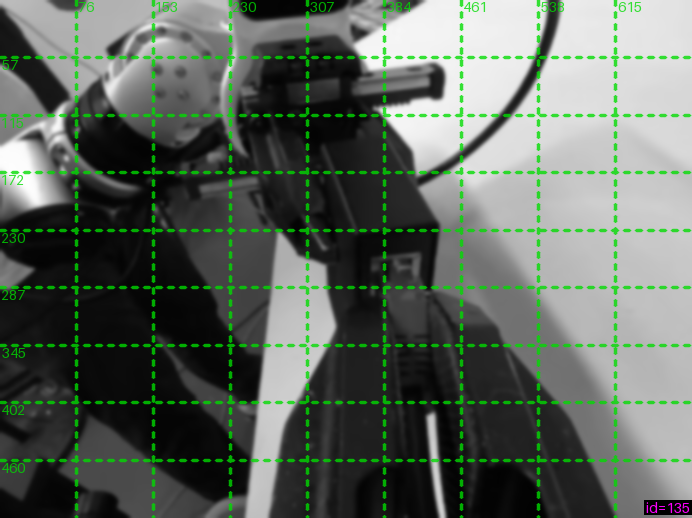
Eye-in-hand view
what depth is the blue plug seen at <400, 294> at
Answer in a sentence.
From where the picture was taken, the blue plug seen at <400, 294> is about 91 millimeters away.

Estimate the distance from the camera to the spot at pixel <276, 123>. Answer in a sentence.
The camera sees the spot at pixel <276, 123> at a depth of 164 millimeters.

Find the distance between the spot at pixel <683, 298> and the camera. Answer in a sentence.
In this image, the depth of the spot at pixel <683, 298> is roughly 192 millimeters.

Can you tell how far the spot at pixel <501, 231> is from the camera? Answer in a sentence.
The estimated depth of the spot at pixel <501, 231> from the camera is 266 millimeters.

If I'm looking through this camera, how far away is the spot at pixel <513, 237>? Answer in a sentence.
As far as I can tell, the spot at pixel <513, 237> is 258 millimeters from the camera.

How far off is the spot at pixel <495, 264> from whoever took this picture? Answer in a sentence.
The z-distance from the camera to the spot at pixel <495, 264> is 252 millimeters.

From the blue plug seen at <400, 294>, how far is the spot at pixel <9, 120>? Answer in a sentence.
distance from the blue plug seen at <400, 294> to the spot at pixel <9, 120> is roughly 773 millimeters

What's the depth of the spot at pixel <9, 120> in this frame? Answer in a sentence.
The photo places the spot at pixel <9, 120> at a depth of 682 millimeters.

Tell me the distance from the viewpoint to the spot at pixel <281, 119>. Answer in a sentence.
The spot at pixel <281, 119> is at a depth of 166 millimeters.

